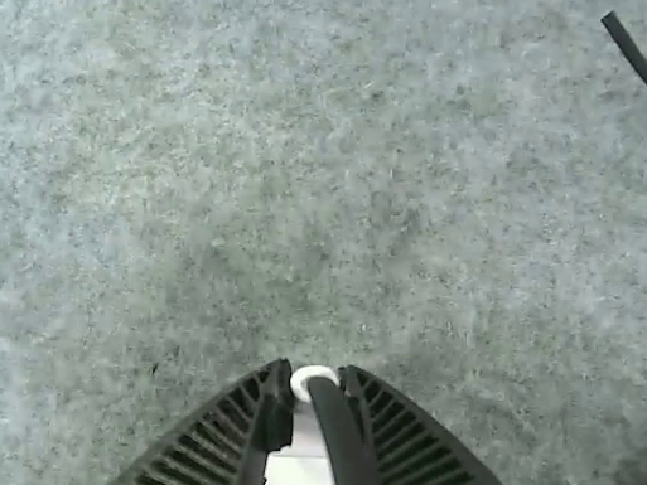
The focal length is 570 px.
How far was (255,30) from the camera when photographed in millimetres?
229

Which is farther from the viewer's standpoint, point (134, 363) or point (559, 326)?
point (134, 363)

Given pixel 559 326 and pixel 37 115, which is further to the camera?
pixel 37 115

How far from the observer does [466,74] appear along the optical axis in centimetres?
20.3

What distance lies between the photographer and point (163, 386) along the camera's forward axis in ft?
0.628

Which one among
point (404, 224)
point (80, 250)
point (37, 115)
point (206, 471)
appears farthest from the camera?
point (37, 115)

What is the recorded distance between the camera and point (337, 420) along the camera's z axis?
0.100 m

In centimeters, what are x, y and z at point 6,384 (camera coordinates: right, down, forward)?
(-11.1, 5.0, 20.5)

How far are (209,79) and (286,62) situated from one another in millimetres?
31

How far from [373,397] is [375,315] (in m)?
0.070

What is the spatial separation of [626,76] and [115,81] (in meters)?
0.190

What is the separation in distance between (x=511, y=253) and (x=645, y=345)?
4.7cm

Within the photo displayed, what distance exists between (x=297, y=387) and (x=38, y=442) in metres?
0.125

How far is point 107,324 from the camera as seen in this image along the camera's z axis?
0.667 feet

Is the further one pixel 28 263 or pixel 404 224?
pixel 28 263

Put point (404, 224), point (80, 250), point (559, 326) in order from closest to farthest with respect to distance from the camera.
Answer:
1. point (559, 326)
2. point (404, 224)
3. point (80, 250)

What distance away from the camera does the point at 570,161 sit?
18.4 centimetres

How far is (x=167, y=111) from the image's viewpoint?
22.6 cm

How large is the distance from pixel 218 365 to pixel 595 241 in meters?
0.128

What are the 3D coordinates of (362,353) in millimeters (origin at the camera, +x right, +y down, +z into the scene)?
(12, 35, 180)

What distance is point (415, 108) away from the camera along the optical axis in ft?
0.666

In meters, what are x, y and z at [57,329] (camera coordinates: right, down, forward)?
(-0.094, 0.031, 0.207)

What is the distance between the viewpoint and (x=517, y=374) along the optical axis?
0.167 m
